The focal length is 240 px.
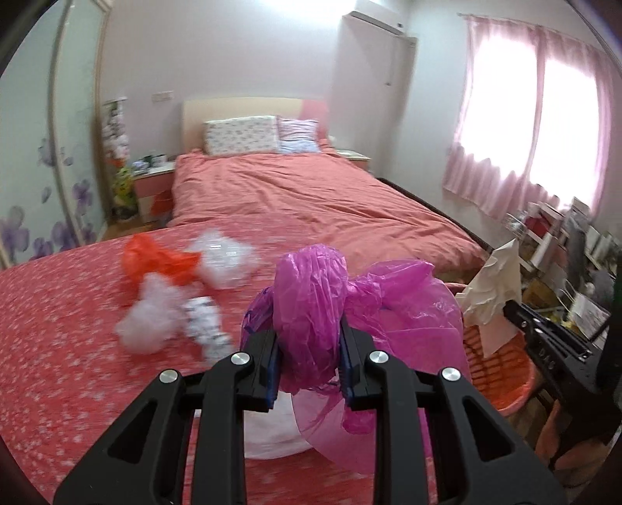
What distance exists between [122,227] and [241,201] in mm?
1479

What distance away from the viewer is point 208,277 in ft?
1.036

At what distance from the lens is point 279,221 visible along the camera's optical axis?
510 mm

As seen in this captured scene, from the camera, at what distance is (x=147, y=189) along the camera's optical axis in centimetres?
164.7

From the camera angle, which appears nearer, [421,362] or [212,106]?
[421,362]

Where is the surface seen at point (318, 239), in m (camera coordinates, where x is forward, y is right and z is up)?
(0.930, 0.033, 0.056)

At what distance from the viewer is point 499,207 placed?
1.750m

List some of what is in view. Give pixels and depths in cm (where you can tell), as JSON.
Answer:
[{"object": "pale bag", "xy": [271, 432], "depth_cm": 17.8}, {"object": "orange laundry basket", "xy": [501, 373]}, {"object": "orange plastic bag", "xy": [151, 260], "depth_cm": 27.9}, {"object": "whitish bag", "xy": [151, 319], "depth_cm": 20.8}, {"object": "flowered red bedspread", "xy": [58, 350]}, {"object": "bunched magenta plastic bag", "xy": [311, 307], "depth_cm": 9.0}]

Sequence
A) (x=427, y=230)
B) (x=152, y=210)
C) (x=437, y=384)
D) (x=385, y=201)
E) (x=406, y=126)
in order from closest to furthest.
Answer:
(x=437, y=384) < (x=427, y=230) < (x=385, y=201) < (x=152, y=210) < (x=406, y=126)

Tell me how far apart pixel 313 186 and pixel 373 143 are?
6.247 feet

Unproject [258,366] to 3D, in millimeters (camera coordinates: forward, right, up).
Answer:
(75, -17, -38)

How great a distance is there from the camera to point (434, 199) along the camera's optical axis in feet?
8.409

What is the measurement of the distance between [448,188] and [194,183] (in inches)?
98.12

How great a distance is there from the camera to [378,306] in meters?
0.123

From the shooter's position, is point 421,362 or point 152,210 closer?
point 421,362

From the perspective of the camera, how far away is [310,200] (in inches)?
50.23

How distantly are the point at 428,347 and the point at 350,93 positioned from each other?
2.949 meters

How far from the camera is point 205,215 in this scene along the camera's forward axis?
3.368 ft
